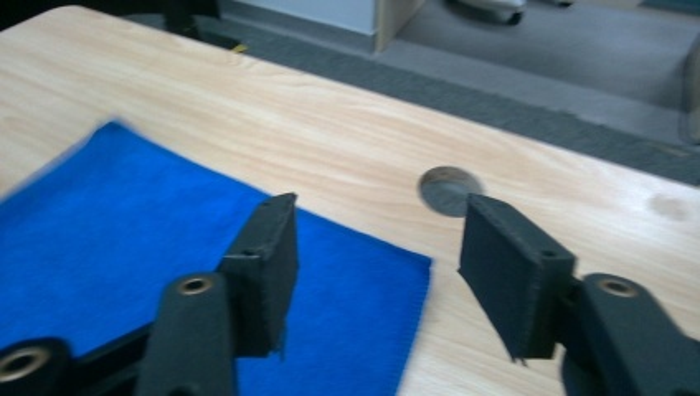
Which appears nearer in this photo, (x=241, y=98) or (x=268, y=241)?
(x=268, y=241)

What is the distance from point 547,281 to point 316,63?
1.469 m

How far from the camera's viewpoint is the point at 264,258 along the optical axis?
0.229 ft

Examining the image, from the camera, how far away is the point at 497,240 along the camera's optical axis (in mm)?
81

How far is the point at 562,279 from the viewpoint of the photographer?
6.8cm

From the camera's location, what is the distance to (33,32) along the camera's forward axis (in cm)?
42.2

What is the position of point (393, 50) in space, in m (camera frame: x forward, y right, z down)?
(1.470, 0.183, -0.605)

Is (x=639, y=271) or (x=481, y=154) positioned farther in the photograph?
(x=481, y=154)

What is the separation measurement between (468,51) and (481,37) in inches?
5.48

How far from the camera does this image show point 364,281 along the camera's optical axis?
223 millimetres

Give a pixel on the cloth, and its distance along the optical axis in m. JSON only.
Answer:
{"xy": [122, 223], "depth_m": 0.251}

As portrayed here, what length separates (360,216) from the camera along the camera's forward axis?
0.839 feet

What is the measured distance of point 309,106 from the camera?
0.333 metres

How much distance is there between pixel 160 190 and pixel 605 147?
1272 mm

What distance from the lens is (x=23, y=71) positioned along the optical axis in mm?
371

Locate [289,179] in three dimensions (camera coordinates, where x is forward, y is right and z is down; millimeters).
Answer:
(278, -46, -14)

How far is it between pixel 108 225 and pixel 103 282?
1.81 inches

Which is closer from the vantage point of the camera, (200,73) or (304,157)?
(304,157)
